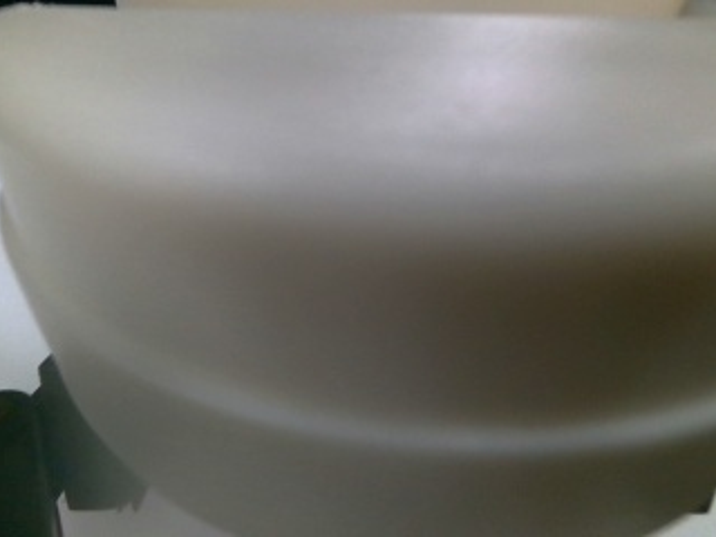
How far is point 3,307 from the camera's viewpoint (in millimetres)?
170

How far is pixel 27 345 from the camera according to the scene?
160 mm

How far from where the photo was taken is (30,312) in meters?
0.169

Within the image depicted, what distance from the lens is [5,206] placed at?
0.219 metres
